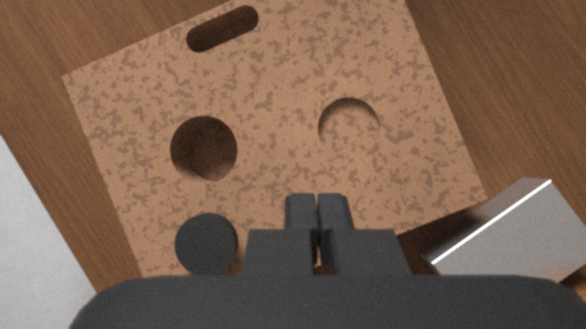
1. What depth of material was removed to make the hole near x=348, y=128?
4 mm
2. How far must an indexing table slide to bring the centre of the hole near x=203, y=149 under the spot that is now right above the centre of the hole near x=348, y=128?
85 mm
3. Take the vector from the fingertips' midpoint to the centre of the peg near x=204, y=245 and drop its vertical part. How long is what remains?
69 mm
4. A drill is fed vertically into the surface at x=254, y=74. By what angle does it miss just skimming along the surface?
90 deg
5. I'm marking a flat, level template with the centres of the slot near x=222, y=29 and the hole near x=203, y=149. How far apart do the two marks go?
71 mm
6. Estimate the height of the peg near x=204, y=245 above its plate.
9 mm
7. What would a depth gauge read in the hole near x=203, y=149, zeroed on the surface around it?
28 mm
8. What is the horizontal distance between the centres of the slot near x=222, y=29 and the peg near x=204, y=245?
124 mm
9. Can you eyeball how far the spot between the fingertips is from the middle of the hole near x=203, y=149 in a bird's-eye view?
70 mm
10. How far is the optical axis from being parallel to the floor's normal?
4 deg
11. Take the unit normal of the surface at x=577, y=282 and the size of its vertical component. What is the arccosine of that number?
90 deg
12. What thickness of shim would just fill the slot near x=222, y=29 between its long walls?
16 mm
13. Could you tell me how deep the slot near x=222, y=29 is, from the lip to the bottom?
23 mm
